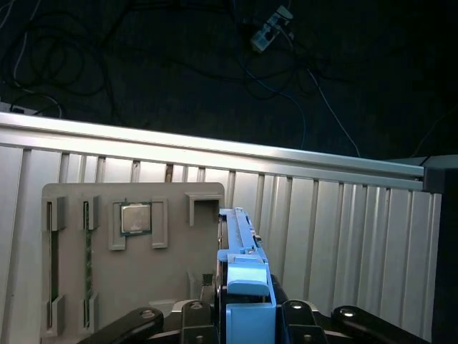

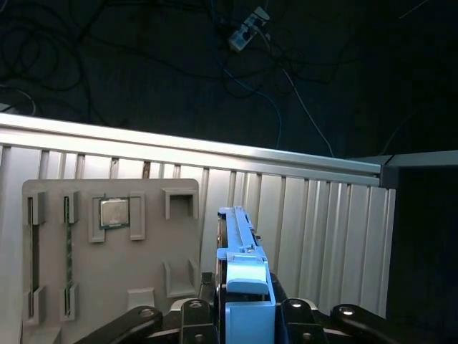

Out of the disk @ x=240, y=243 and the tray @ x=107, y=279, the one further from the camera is the tray.
